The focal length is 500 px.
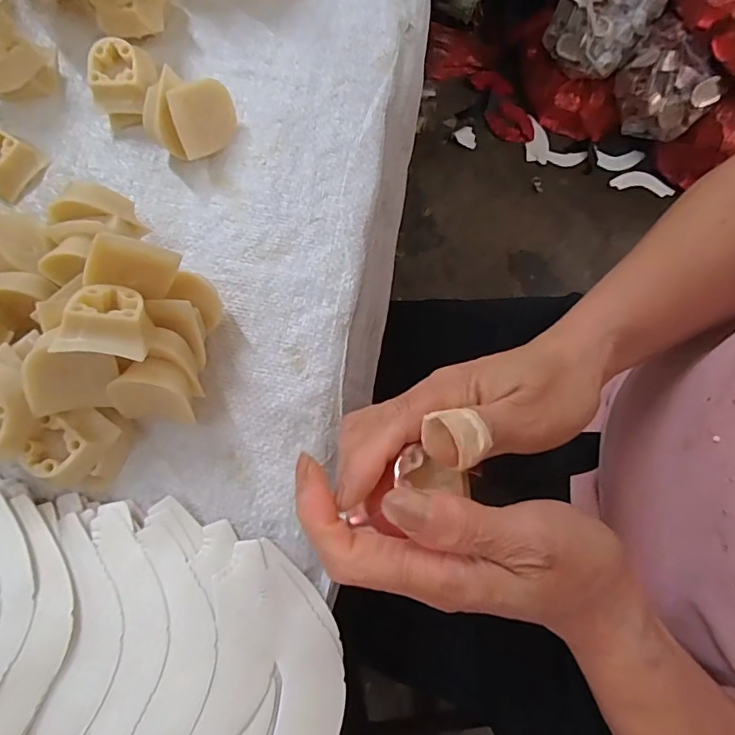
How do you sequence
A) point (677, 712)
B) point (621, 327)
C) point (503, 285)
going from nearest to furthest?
point (677, 712)
point (621, 327)
point (503, 285)

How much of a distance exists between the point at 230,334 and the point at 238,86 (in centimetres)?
17.6

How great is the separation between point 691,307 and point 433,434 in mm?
169

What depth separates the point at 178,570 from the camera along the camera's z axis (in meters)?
0.260

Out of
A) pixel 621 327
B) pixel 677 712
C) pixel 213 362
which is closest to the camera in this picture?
pixel 677 712

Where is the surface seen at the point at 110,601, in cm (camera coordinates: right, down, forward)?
(-13.0, 11.8, 25.3)

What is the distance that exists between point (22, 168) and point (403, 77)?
26.2 cm

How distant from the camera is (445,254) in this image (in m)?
1.088

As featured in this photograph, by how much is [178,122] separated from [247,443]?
0.637ft

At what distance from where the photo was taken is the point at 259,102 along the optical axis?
13.24 inches

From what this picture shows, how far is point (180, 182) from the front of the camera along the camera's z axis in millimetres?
323

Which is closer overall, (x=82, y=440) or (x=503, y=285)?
(x=82, y=440)

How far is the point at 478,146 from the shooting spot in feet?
3.726

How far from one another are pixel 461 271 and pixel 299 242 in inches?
32.18

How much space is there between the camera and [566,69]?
1.040 metres

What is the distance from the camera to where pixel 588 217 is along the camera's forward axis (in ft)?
3.628

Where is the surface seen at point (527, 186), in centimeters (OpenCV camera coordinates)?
(36.1, -41.0, 112.8)

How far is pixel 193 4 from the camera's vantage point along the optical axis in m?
0.353

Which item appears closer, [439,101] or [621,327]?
[621,327]

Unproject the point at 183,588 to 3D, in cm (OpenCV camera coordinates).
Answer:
(-9.5, 11.4, 25.8)

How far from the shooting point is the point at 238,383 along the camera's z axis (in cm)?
29.1

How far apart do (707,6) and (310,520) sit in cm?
121.5
